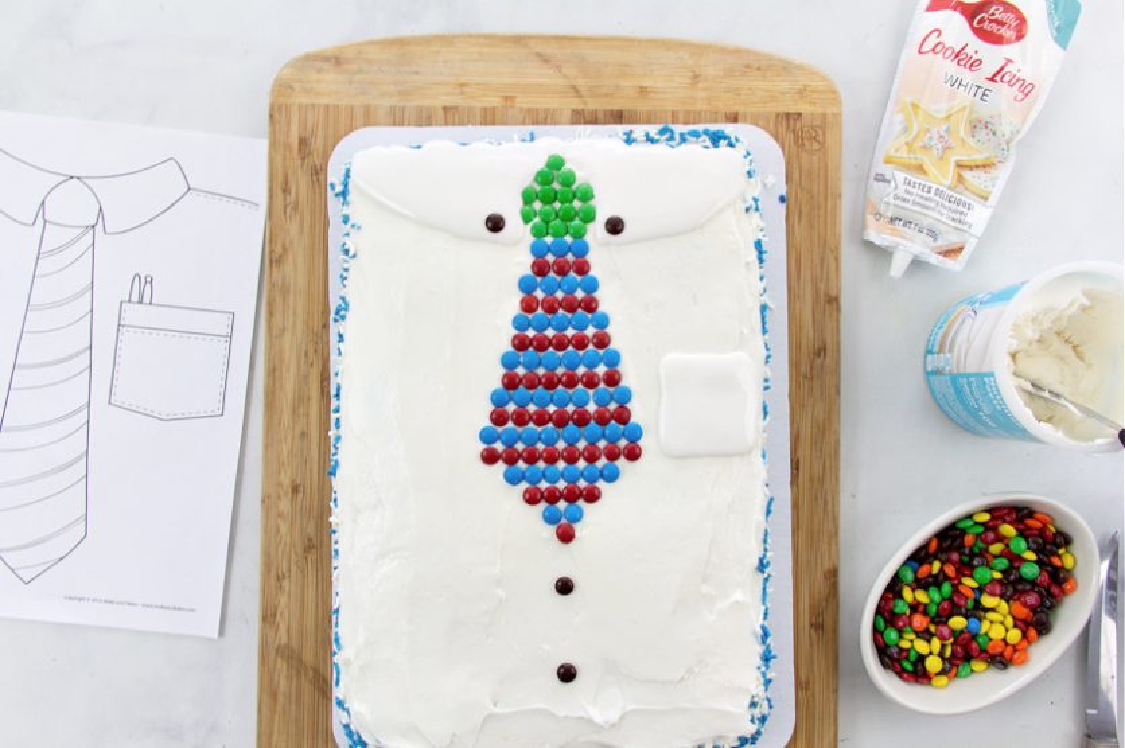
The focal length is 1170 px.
Q: Please determine how far apart the white ceramic bowl @ [1038, 653] and the white icing pocket @ [708, 405] are.
A. 374 millimeters
B. 254 millimeters
A: B
Q: How far is the candy necktie @ [559, 365] from where the picture was taken?
A. 644 millimeters
B. 153 millimeters
C. 314 millimeters
D. 1320 millimeters
A: A
Q: What distance is there between the candy necktie @ [559, 365] and the spot at pixel [357, 604]?
A. 172 millimeters
B. 266 millimeters
A: A
Q: What's the depth of the white icing pocket in this frame?
A. 381 millimeters
B. 1800 millimeters
C. 639 millimeters
D. 1072 millimeters
A: C
